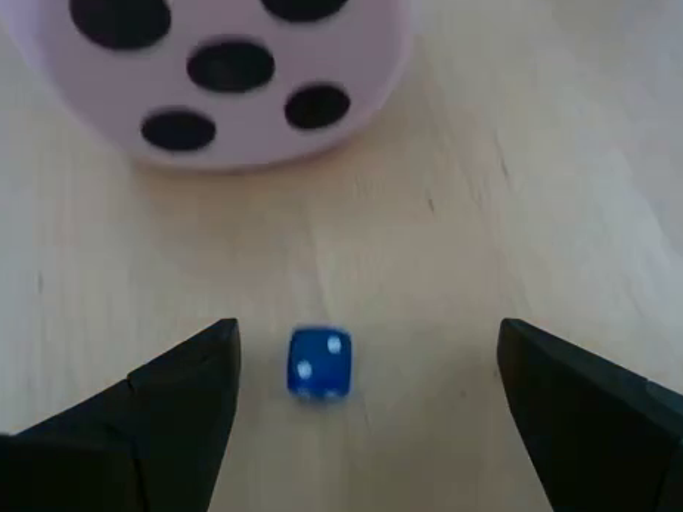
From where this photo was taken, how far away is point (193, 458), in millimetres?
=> ~78 mm
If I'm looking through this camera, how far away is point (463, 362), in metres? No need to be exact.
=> ~0.12 m
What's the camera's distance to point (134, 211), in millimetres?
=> ~133 mm
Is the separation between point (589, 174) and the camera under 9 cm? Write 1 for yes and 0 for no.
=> 0
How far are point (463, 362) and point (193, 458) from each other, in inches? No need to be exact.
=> ~3 in
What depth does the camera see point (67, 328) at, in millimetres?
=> ~119 mm
